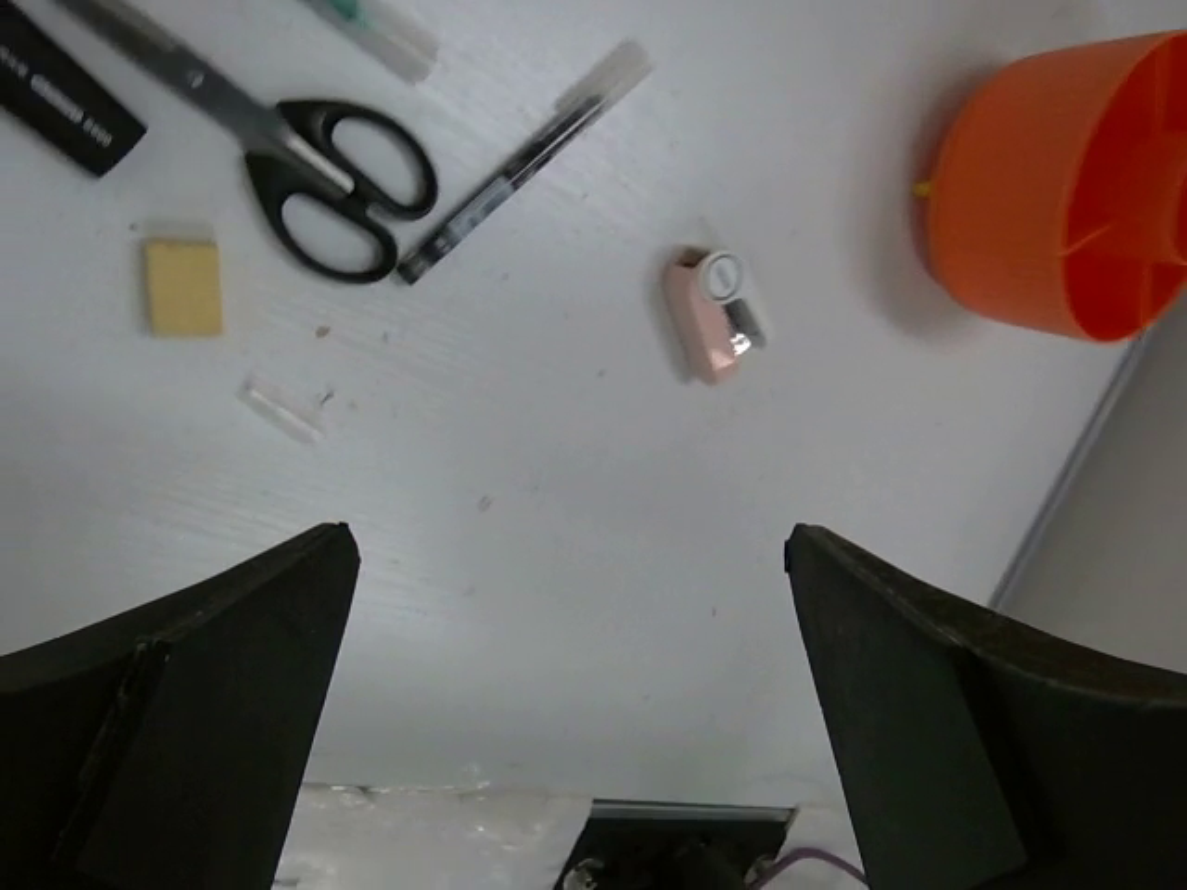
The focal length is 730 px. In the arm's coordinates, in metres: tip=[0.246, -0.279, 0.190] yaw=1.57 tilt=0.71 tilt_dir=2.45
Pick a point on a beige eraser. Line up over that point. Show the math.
Beige eraser: at (182, 286)
Where the gripper would land: (375, 359)
Gap right in the image ≈ -0.064 m
Gap up in the image ≈ 0.036 m
Image right, in the arm's axes = (cos(yaw), sin(yaw)) = (cos(1.57), sin(1.57)) = (0.001, 1.000)
Image up, in the arm's axes = (-sin(yaw), cos(yaw)) = (-1.000, 0.001)
Move = gap right × image right + gap up × image up = -0.064 × (0.001, 1.000) + 0.036 × (-1.000, 0.001) = (-0.036, -0.064) m
Goal = tip + move = (0.246, -0.279) + (-0.036, -0.064) = (0.210, -0.343) m
Length of the move = √((-0.036)² + (-0.064)²) = 0.073 m
Lined up to begin with (within 0.02 m)? 0.073 ≥ 0.02, so no
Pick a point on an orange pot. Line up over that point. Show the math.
Orange pot: at (1058, 217)
Where the gripper would land: (375, 359)
Gap right in the image ≈ 0.296 m
Gap up in the image ≈ 0.050 m
Image right, in the arm's axes = (cos(yaw), sin(yaw)) = (cos(1.57), sin(1.57)) = (0.001, 1.000)
Image up, in the arm's axes = (-sin(yaw), cos(yaw)) = (-1.000, 0.001)
Move = gap right × image right + gap up × image up = 0.296 × (0.001, 1.000) + 0.050 × (-1.000, 0.001) = (-0.050, 0.296) m
Goal = tip + move = (0.246, -0.279) + (-0.050, 0.296) = (0.196, 0.017) m
Length of the move = √((-0.050)² + 0.296²) = 0.300 m
Lined up to begin with (within 0.02 m)? 0.300 ≥ 0.02, so no
